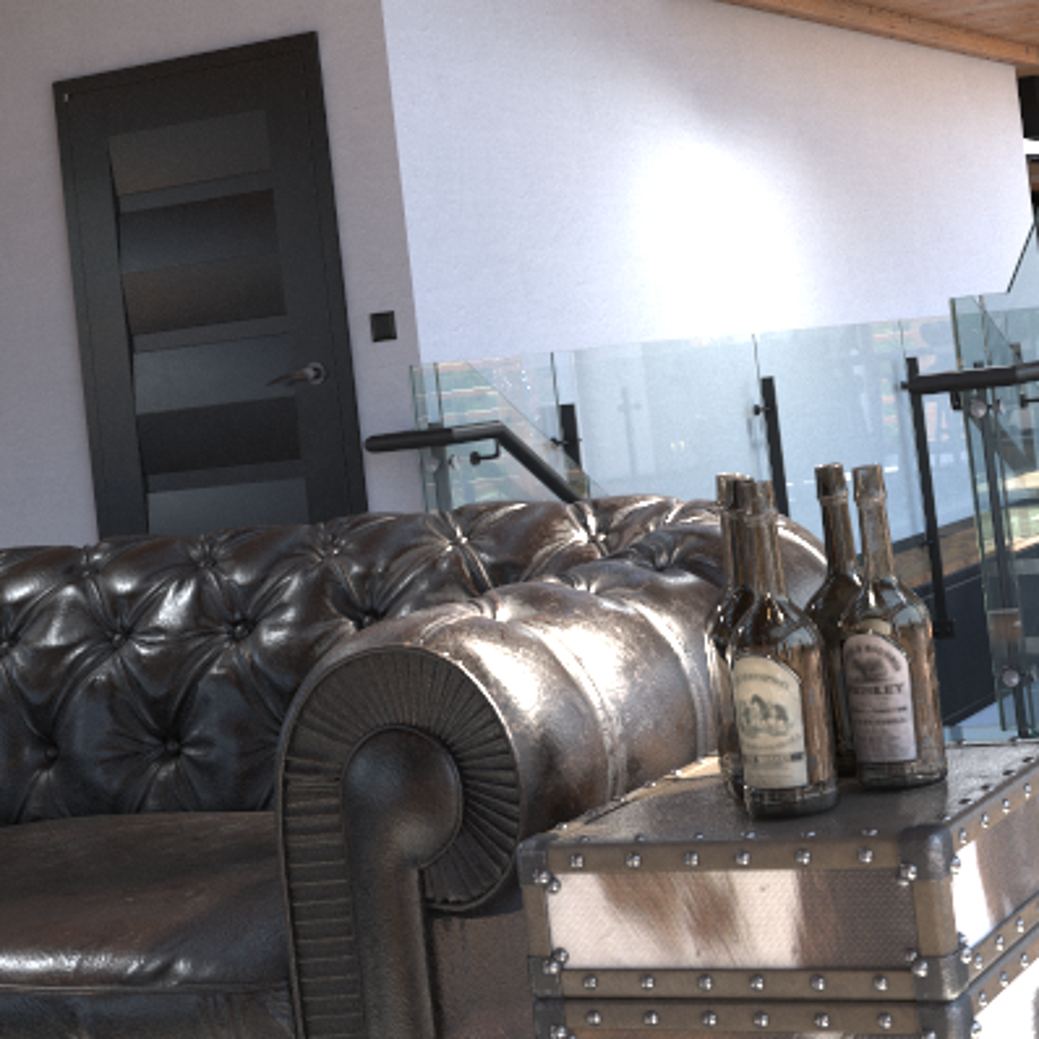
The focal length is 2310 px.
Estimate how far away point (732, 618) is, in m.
2.07
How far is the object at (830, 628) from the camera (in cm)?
217.0
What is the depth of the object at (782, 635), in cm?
202.0
